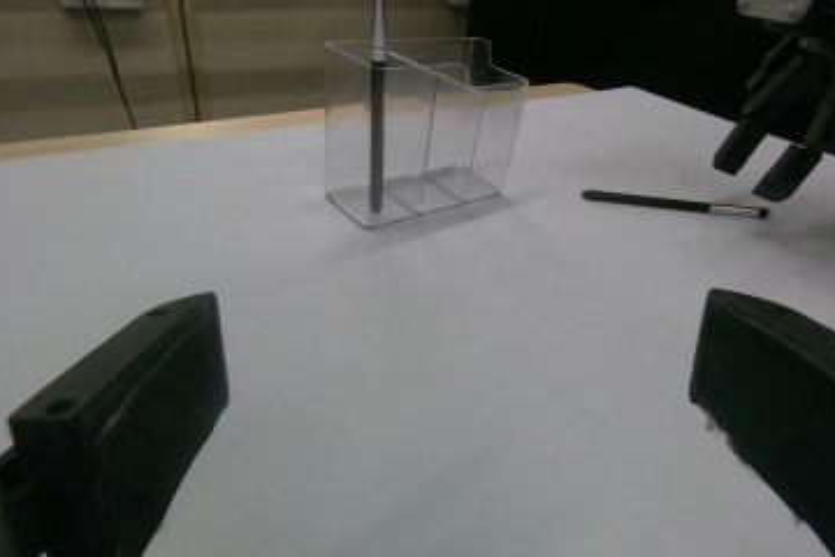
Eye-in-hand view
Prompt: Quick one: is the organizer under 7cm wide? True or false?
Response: false

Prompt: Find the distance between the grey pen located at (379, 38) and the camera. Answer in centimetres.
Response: 25.8cm

